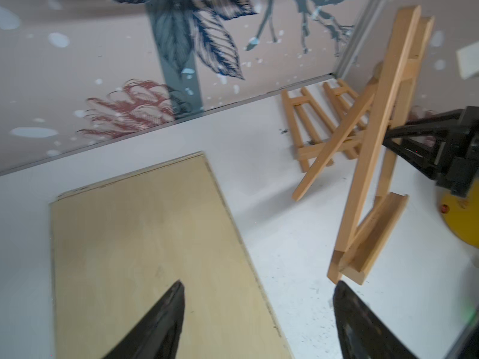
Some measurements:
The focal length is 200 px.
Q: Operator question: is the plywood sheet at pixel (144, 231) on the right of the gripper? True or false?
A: false
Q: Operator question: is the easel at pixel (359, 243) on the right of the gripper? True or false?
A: true
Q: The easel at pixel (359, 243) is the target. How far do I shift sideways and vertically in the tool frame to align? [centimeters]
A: The gripper should go 12.6 cm right and 9.5 cm down.
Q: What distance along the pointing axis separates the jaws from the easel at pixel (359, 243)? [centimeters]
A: That'd be 12.4 cm.
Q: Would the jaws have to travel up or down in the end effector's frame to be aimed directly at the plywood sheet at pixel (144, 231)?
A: Go down.
